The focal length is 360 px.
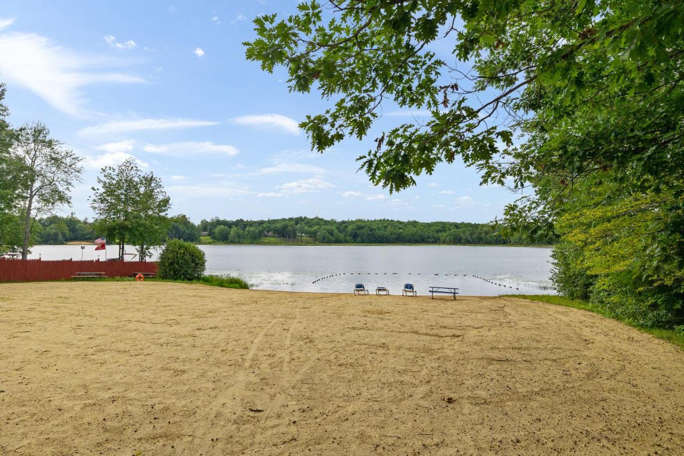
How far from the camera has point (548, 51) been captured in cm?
491

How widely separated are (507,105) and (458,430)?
435cm

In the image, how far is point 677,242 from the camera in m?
5.62

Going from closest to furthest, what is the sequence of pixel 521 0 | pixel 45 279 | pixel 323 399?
pixel 521 0 → pixel 323 399 → pixel 45 279

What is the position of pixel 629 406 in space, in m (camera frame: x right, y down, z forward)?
(4.08, 2.52, 5.05)

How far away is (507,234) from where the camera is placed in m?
5.46

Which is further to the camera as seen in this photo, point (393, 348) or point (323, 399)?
point (393, 348)

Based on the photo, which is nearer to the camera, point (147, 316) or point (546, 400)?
point (546, 400)

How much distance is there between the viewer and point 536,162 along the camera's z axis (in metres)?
5.54

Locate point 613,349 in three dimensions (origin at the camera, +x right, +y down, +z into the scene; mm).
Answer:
(5980, 2687, 7855)

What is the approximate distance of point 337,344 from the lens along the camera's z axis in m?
7.89

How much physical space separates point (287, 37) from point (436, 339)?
23.0ft

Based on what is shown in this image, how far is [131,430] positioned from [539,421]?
5043 mm

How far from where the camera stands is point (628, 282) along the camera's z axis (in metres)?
9.76

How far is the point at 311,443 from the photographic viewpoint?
399 cm

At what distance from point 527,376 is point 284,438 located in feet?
14.1

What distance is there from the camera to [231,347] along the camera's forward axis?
7.56m

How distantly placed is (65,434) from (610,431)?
6472 mm

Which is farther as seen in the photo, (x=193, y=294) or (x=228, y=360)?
(x=193, y=294)

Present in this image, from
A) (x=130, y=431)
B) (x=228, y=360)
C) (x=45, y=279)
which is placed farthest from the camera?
(x=45, y=279)

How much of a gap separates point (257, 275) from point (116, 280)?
13642mm

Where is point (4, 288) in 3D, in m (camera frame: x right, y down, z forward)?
(-15.53, 2.80, 16.39)

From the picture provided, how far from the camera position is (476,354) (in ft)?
23.7
